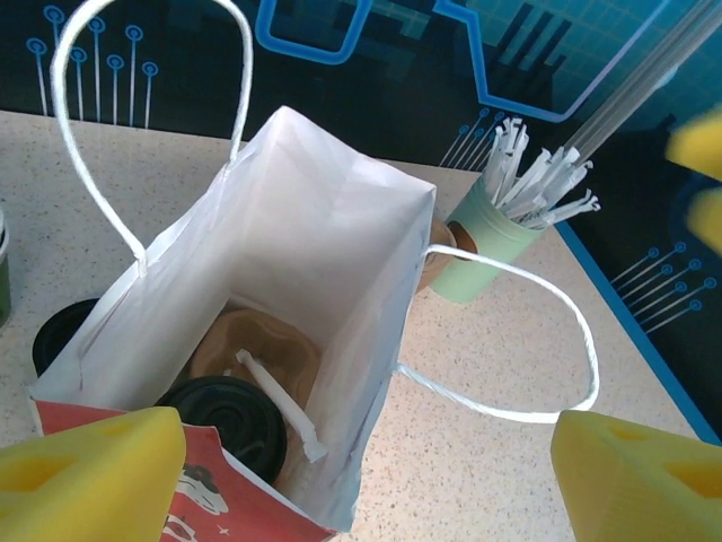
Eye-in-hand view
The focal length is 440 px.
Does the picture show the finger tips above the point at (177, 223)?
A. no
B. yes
A. no

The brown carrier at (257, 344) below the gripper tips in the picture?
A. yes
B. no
B. no

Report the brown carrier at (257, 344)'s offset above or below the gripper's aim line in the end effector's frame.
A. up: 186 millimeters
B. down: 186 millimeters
B. down: 186 millimeters

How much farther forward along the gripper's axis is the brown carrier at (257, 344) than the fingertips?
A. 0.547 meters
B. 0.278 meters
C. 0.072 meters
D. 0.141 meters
B. 0.278 meters

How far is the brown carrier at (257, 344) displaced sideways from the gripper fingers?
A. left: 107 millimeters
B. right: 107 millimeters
A. left: 107 millimeters

